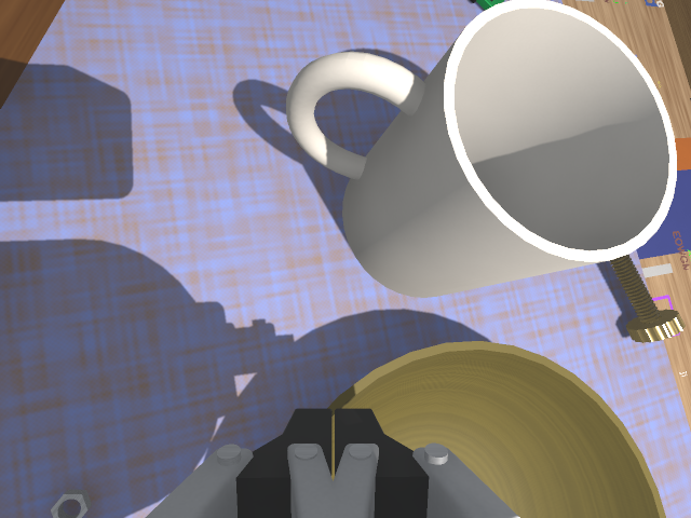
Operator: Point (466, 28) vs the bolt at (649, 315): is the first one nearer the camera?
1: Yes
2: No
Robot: 1: Yes
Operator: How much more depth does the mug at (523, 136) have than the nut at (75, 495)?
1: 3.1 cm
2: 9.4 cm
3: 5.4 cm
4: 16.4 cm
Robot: 1: 3.1 cm
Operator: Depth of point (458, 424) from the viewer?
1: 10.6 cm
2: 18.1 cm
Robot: 2: 18.1 cm
